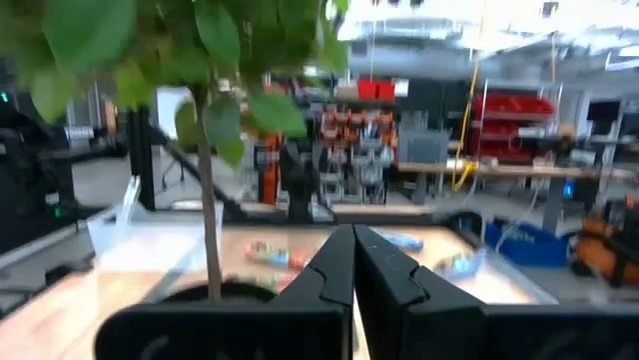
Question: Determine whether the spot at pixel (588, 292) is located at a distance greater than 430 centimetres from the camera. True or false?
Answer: false

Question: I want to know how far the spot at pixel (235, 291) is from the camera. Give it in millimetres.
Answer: The camera is 310 millimetres from the spot at pixel (235, 291).

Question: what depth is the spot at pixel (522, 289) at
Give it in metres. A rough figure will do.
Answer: Looks like 0.51 metres.

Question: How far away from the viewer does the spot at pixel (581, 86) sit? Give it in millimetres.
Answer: The spot at pixel (581, 86) sits about 3839 millimetres away.

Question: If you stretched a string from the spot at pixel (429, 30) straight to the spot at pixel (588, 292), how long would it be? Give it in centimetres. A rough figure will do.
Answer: Straight line: 314 centimetres.

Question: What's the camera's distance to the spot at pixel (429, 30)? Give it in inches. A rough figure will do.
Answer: Close to 153 inches.

